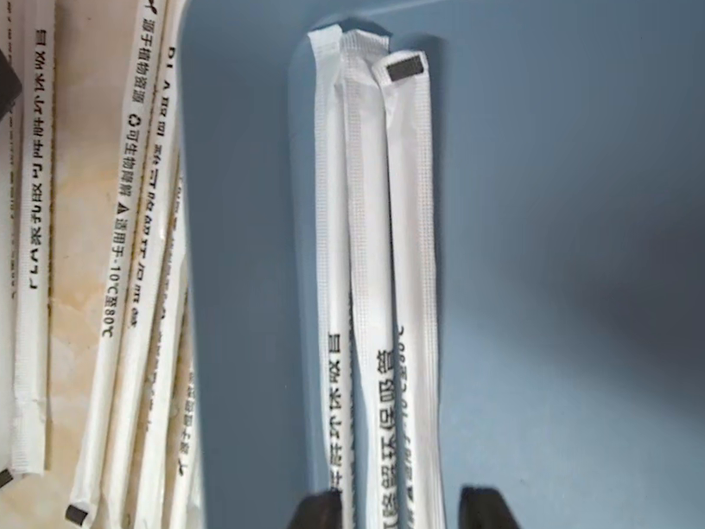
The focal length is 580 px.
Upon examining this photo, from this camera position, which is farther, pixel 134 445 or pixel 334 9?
pixel 134 445

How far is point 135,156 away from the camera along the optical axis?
210mm

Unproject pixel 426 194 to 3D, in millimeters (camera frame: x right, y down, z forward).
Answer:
(21, -19, 161)

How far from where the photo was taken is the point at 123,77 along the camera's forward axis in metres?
0.211

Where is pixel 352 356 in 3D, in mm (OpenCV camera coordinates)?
(1, 25, 180)

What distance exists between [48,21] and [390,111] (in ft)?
0.483

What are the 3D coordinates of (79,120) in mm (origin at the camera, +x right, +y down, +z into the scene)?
(-101, -51, 221)

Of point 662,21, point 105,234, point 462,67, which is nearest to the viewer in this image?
point 662,21

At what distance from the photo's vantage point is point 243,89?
6.64 inches

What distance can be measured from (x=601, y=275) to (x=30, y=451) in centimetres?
22.0

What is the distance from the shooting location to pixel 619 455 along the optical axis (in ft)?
0.491

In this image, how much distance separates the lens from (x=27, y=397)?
0.782ft

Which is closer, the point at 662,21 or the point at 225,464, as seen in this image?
the point at 662,21

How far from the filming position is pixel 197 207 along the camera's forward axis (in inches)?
6.28

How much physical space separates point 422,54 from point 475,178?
36 mm

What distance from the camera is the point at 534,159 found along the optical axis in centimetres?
15.1

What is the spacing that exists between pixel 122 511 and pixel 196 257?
0.382 ft

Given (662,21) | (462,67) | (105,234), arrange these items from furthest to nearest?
(105,234), (462,67), (662,21)

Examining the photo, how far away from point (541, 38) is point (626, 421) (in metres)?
0.095

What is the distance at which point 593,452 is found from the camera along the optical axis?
15.2cm

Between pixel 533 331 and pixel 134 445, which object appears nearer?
pixel 533 331

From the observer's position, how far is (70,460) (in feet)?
0.775

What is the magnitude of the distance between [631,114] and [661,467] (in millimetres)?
83
